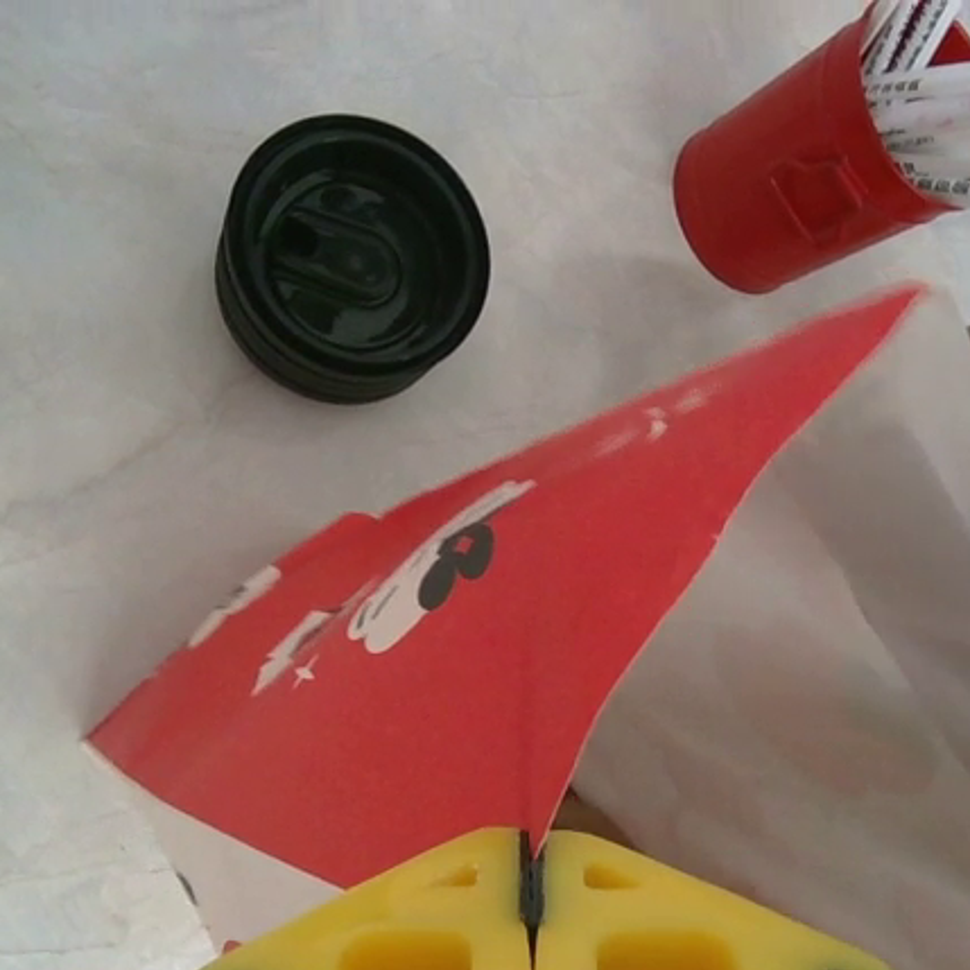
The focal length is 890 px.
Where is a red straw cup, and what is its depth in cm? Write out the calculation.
Position in the image: (799, 170)
Edge pixels: (761, 91), (836, 260)
Size in pixels = √((836 - 761)² + (260 - 91)²) = 185 px
Physical size ≈ 8.4 cm
Distance = focal length · physical size / size in pixels = 890 · 8.4 / 185 = 40.4 cm
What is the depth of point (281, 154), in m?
0.287
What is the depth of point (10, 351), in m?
0.292
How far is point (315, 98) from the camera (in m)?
0.356
